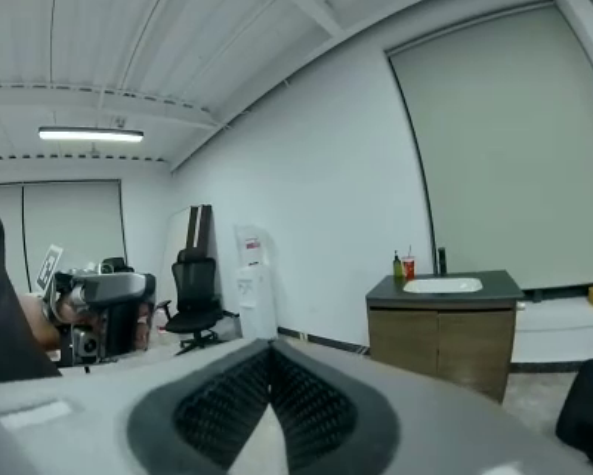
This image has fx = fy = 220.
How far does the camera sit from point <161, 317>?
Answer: 2.37 m
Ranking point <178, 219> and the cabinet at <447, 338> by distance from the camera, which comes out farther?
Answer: point <178, 219>
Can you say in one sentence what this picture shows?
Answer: It shows a room seen past dark textured gripper fingers, with a sink cabinet on the right, a black office chair against the far wall and some equipment on the left.
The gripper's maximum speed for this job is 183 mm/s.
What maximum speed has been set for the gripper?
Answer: The gripper's maximum speed is set to 183 mm/s.
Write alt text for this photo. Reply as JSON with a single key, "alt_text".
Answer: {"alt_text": "Wide-angle view from a gripper camera of a white-walled room with a sink on a wooden cabinet, a black office chair and a pale window blind."}
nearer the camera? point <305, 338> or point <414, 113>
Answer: point <414, 113>
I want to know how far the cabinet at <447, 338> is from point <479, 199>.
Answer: 0.96 m
